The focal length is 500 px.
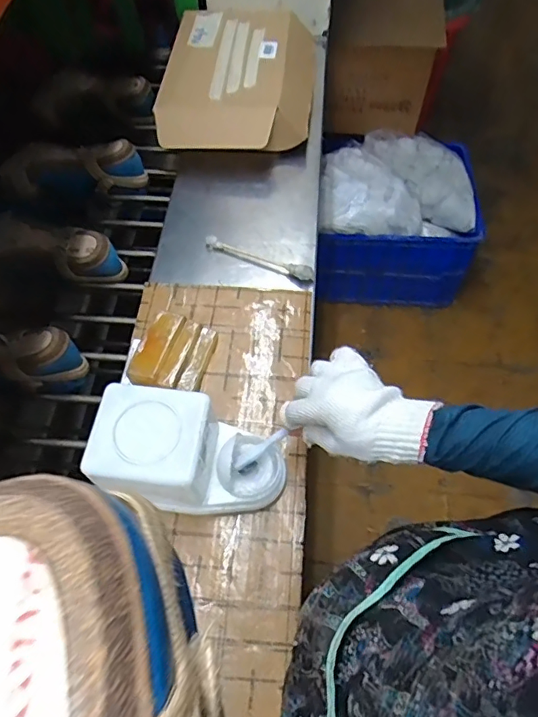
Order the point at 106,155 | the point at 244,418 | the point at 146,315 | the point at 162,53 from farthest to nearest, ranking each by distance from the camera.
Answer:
the point at 162,53
the point at 106,155
the point at 146,315
the point at 244,418

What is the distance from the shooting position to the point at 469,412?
435mm

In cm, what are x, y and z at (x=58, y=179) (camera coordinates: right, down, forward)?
(-36.2, -30.6, 85.5)

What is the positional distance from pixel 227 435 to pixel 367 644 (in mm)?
271

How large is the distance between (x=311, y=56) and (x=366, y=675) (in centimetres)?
100.9

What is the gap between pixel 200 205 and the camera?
0.781 m

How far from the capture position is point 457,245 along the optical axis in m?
1.402

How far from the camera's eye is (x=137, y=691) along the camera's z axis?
0.100 meters

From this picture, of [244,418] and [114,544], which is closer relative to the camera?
[114,544]

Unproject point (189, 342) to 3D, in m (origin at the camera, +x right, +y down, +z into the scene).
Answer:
(-0.098, -0.020, 0.618)

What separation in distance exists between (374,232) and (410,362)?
0.433 meters

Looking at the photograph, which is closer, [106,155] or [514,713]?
[514,713]

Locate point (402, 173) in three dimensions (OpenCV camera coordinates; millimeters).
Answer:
(385, -535, 1440)

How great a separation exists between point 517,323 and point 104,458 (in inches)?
62.86

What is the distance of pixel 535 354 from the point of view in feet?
5.439

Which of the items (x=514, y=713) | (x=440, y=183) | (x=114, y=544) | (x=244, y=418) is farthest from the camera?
(x=440, y=183)

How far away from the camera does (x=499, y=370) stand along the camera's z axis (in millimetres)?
1548

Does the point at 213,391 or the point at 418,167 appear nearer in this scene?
the point at 213,391

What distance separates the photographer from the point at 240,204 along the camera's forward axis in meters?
0.805

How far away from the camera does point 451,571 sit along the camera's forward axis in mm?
349

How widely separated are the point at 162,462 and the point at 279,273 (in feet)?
1.169

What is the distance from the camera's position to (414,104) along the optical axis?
1416 mm

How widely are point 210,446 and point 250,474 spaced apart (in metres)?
0.053
